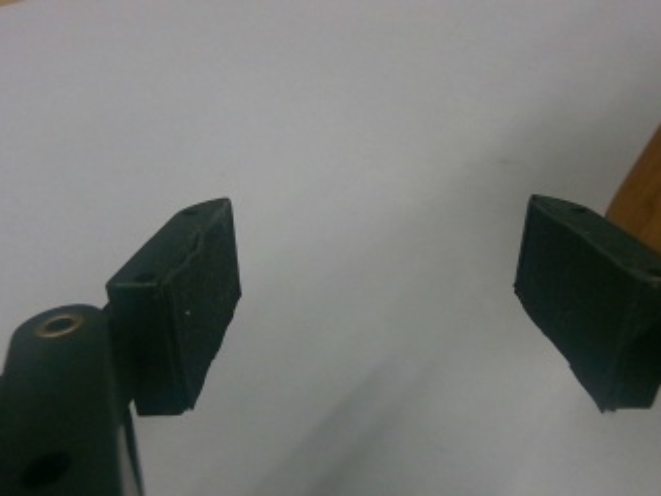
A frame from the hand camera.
> Check whether point (436,137) lies at a greater depth than point (389,404).
yep
> How far is point (585,166) beyond point (137,273) as seen from the camera? Round it.
0.15 m
> Estimate how far from the lens point (350,364) is. Round it.
0.15 m
